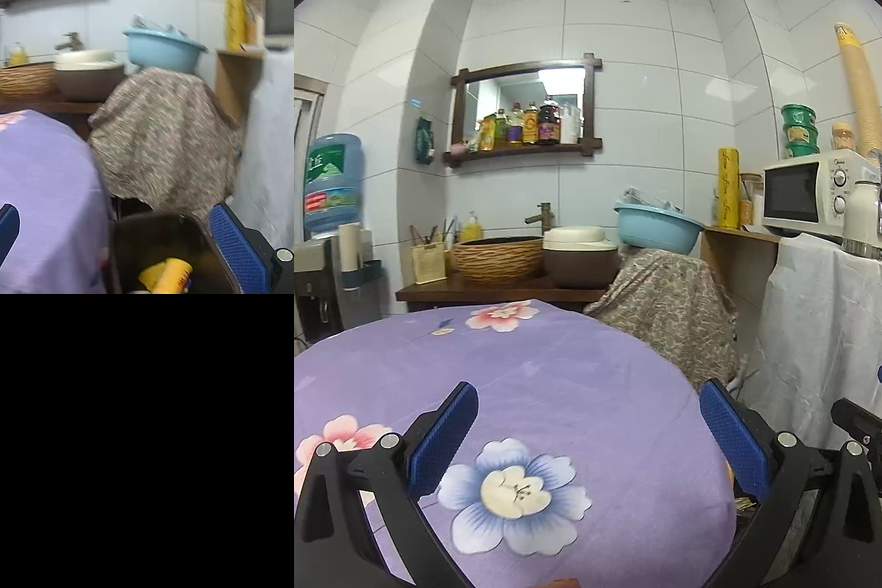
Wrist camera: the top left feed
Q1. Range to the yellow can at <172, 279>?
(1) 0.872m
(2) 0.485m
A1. 2

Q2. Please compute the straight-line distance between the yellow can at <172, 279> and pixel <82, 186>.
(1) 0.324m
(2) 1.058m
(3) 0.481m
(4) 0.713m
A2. 1

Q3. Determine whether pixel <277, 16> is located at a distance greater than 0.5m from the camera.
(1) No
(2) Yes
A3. 2

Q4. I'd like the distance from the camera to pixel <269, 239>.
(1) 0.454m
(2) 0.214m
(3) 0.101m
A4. 1

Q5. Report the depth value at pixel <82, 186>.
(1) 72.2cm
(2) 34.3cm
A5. 2

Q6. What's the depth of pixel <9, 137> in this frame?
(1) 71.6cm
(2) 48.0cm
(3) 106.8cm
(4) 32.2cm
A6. 2

